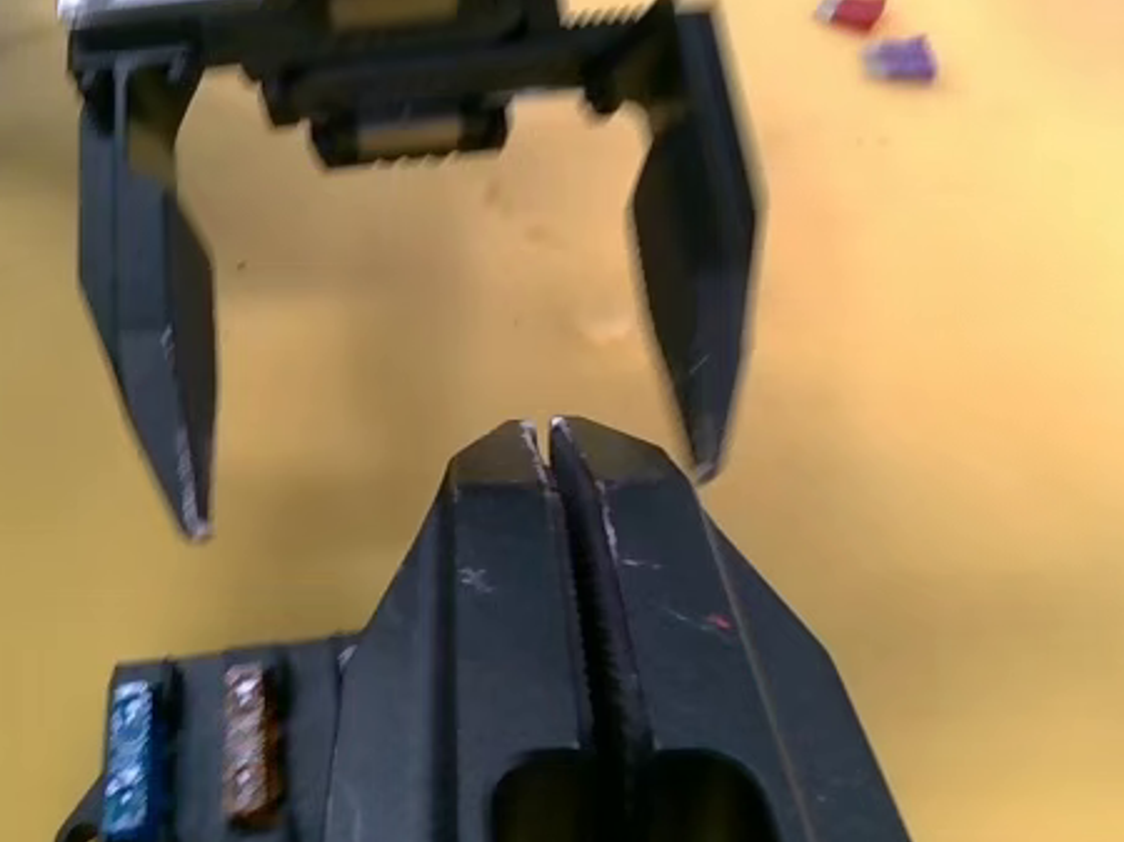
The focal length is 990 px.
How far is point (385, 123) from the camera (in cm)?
18.2
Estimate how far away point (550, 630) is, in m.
0.06
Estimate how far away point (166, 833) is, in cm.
12.4
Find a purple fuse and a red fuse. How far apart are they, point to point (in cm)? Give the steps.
Purple fuse: pixel (892, 58), depth ≈ 29.7 cm
Red fuse: pixel (847, 8), depth ≈ 31.3 cm
Difference in the image plane ≈ 2.2 cm
Depth difference = 31.3 − 29.7 = 1.6 cm
Straight-line distance = √(difference in the image plane² + depth difference²) = √(2.2² + 1.6²) = 2.7 cm
